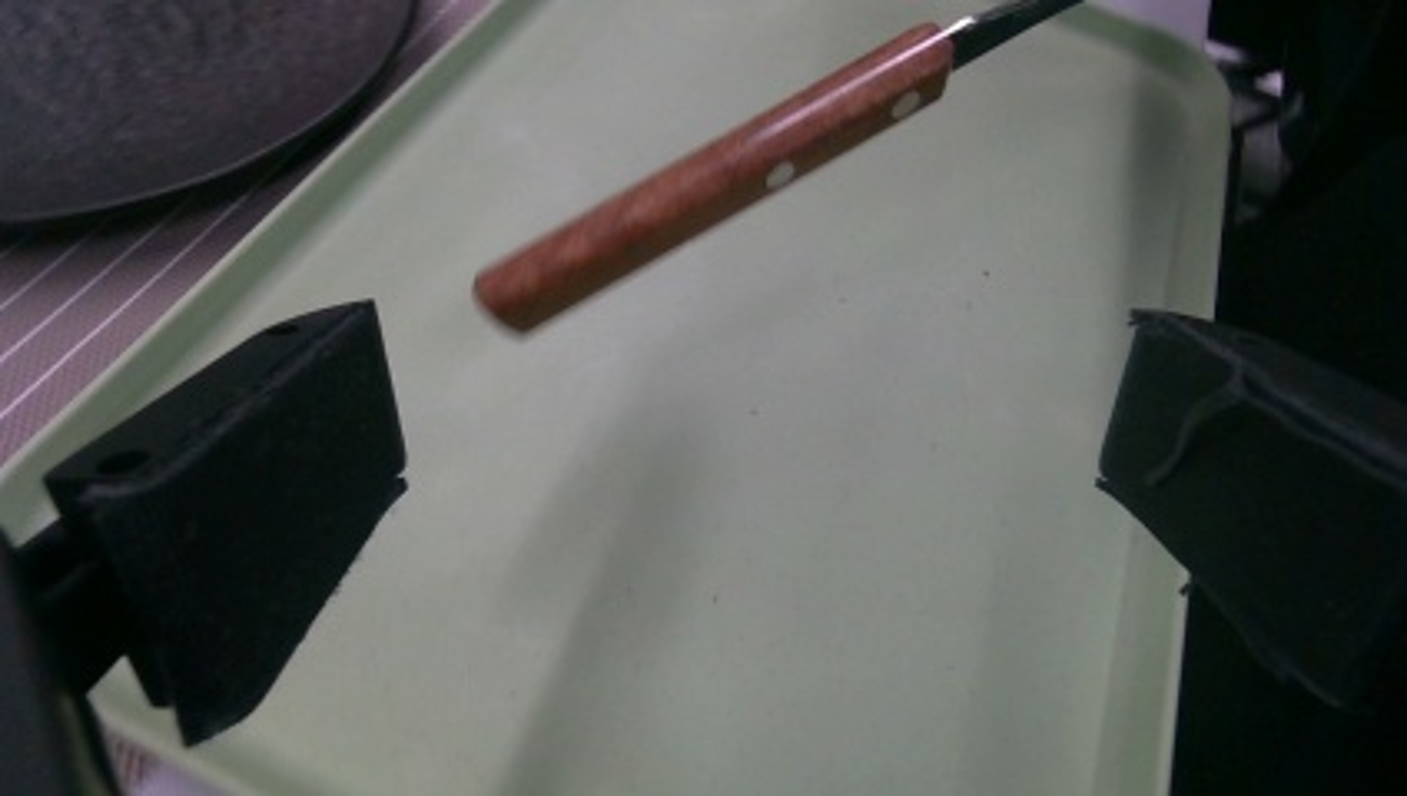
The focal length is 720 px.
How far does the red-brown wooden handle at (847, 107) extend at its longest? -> Estimated 97mm.
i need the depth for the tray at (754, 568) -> I'd say 184mm.
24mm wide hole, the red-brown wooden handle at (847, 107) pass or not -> yep
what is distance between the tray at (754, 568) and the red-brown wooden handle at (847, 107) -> It comes to 111mm.
